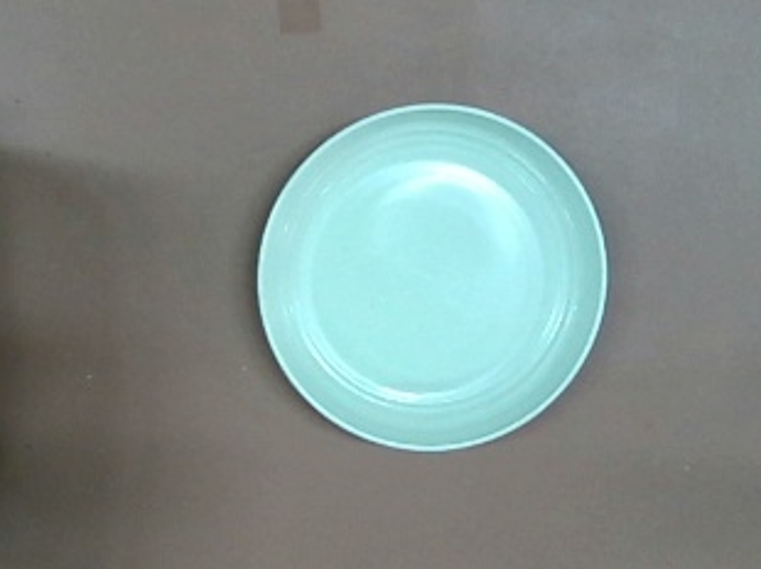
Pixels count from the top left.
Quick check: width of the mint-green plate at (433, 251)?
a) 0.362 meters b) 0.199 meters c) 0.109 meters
b) 0.199 meters
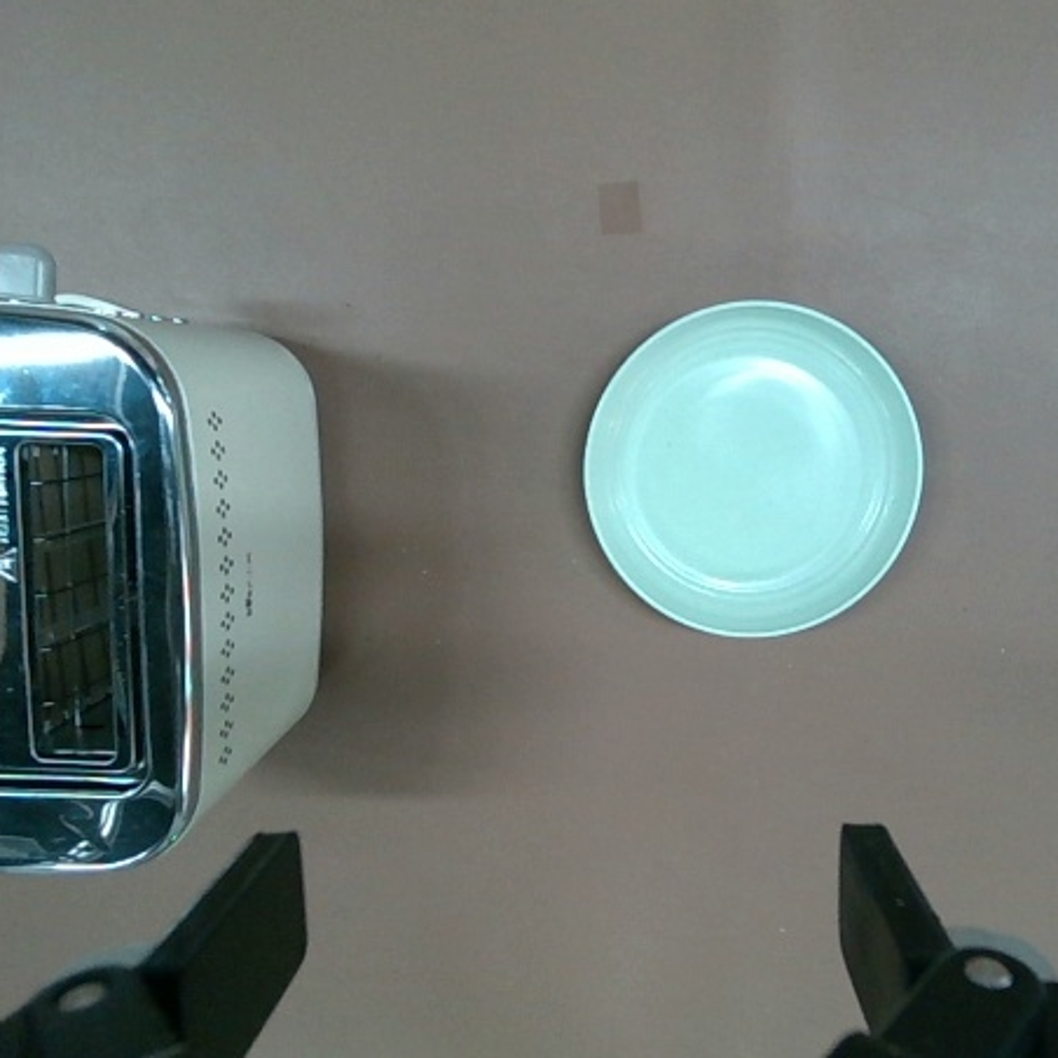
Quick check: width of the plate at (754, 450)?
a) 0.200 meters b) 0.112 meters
a) 0.200 meters
